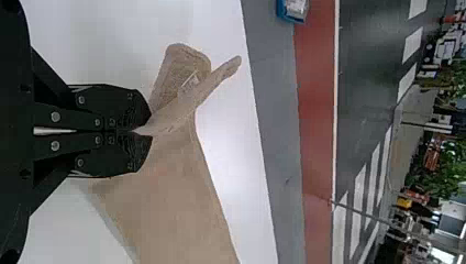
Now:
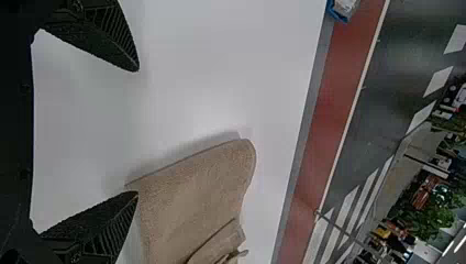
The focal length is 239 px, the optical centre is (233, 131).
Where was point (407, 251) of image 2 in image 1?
[434, 214]
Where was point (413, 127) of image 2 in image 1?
[402, 93]
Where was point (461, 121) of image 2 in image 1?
[445, 76]
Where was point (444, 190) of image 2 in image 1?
[452, 145]
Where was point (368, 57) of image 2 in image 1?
[336, 45]
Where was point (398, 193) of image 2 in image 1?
[408, 159]
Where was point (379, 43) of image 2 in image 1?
[342, 29]
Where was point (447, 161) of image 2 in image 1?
[446, 116]
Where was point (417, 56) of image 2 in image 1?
[383, 29]
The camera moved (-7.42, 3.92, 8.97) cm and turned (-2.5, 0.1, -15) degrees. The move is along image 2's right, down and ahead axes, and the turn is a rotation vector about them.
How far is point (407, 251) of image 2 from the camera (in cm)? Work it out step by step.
Same point in image 1: (434, 214)
Lens distortion: small
With the camera's turn undone = (434, 214) rotated by (2.5, -0.1, 15) degrees = (403, 250)
Parallax in x = 403 - 407 = -4 px, too small to triangulate
Depth: about 784.9 cm
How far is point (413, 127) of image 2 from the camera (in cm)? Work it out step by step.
Same point in image 1: (402, 93)
Lens distortion: small
With the camera's turn undone = (402, 93) rotated by (2.5, -0.1, 15) degrees = (407, 128)
Parallax in x = 407 - 413 = -6 px, too small to triangulate
Depth: about 573.3 cm
